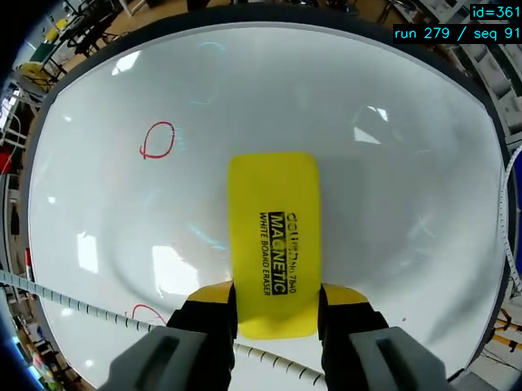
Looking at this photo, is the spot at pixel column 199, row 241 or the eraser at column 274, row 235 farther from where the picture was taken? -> the spot at pixel column 199, row 241
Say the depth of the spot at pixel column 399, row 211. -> 12.1cm
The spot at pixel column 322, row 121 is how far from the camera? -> 13.1cm
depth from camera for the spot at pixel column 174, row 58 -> 14.7cm
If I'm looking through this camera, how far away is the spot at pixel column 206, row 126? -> 13.4cm
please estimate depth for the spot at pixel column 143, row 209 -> 12.9cm
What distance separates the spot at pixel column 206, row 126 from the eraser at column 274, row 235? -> 9.7cm
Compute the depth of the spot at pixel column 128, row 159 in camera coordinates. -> 13.5cm
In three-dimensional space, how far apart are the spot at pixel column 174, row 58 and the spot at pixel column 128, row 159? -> 11.4cm
